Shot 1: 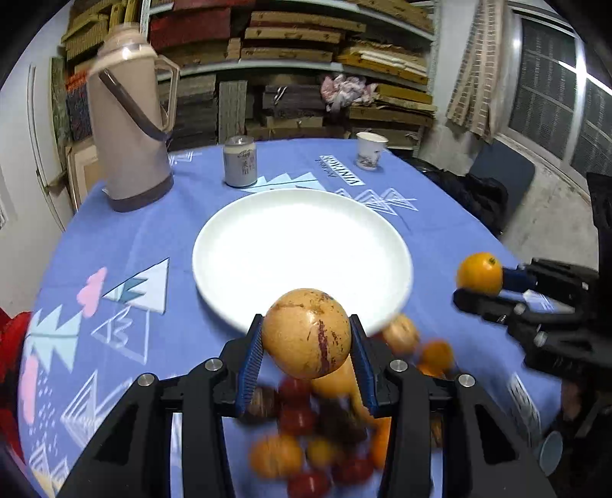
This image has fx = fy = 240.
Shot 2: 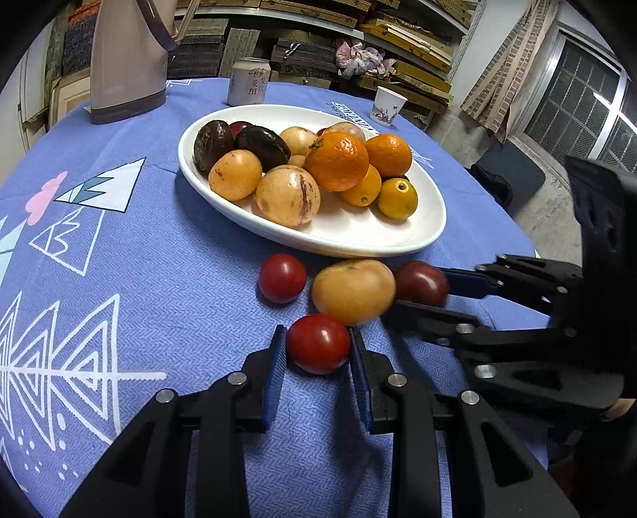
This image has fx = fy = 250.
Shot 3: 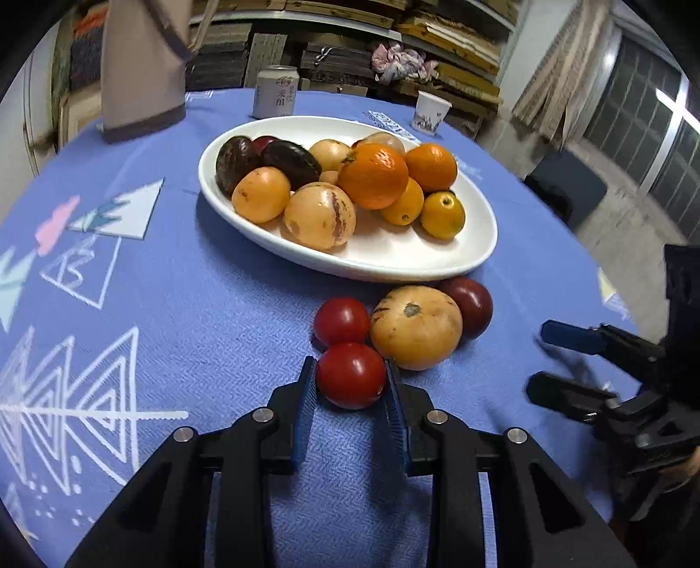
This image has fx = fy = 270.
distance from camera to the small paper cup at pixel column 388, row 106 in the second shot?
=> About 43.6 cm
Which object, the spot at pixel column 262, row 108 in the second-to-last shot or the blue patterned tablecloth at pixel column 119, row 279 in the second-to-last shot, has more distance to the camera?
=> The spot at pixel column 262, row 108 in the second-to-last shot
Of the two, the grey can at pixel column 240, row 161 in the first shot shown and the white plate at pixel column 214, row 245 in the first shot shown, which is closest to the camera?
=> The white plate
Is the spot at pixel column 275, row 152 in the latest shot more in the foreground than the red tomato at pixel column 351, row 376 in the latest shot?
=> No
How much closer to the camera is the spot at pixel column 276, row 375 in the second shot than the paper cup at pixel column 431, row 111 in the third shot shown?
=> 33.7 cm
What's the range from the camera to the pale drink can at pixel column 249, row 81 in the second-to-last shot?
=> About 28.9 cm
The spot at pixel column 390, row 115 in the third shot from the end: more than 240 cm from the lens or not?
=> No
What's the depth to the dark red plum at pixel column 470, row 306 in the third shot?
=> About 13.8 cm
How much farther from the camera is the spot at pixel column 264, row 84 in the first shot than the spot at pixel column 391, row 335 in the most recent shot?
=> 96.7 cm
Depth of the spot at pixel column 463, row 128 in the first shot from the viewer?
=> About 117.3 cm
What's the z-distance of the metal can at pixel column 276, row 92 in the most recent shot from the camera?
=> About 29.4 cm
